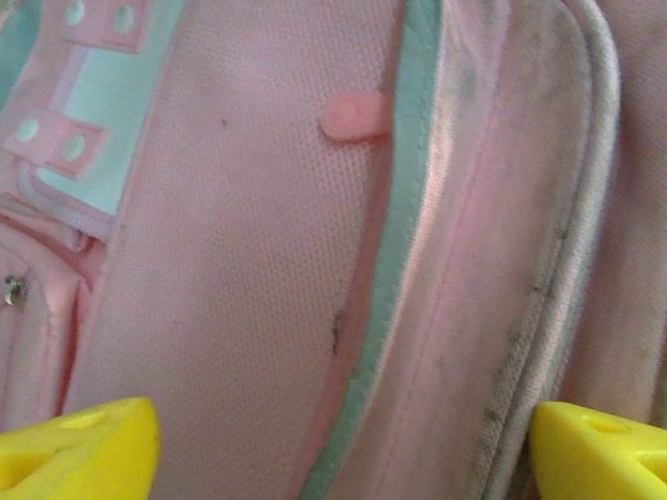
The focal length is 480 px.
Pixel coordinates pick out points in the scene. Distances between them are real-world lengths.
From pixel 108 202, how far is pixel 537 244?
151mm

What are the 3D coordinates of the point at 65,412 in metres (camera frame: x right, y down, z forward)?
(-0.095, 0.058, 0.167)

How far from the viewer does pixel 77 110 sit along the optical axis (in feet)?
0.655

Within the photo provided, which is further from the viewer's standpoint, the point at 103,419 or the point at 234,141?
the point at 234,141

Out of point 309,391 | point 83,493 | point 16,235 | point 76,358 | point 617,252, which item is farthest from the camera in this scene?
point 16,235

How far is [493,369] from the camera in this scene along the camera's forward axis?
0.100 metres

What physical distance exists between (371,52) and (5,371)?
0.189 m

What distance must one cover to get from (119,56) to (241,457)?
16.2 centimetres

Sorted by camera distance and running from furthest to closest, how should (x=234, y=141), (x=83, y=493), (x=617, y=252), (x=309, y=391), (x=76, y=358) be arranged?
(x=76, y=358)
(x=234, y=141)
(x=309, y=391)
(x=617, y=252)
(x=83, y=493)

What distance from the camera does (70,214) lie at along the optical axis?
186mm

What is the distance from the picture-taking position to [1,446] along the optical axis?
7.2 centimetres

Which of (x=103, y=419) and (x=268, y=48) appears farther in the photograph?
(x=268, y=48)

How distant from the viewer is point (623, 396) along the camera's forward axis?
0.089m

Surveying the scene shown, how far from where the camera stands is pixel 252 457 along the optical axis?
131mm

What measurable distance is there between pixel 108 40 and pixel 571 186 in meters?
0.190

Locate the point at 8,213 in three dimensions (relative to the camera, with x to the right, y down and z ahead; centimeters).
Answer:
(-14.5, -1.6, 21.1)

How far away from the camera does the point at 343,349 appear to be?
120 millimetres

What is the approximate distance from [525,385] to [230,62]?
123 mm

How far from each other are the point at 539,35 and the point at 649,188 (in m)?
0.041

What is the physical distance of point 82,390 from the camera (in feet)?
0.534

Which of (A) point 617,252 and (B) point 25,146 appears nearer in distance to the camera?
(A) point 617,252

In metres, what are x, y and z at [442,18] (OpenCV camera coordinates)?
(0.026, -0.055, 0.113)

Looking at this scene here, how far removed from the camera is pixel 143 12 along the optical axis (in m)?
0.189
